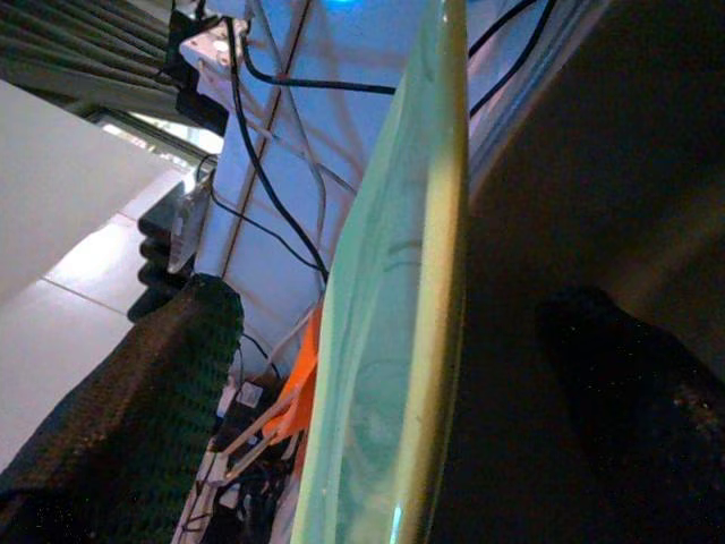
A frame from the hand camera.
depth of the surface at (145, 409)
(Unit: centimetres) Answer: 6.2
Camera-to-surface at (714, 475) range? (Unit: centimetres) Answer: 5.6
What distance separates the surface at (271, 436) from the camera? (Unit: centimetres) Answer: 40.2
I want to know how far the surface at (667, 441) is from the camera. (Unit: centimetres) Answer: 6.2
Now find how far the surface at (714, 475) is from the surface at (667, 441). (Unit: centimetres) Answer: 0.7
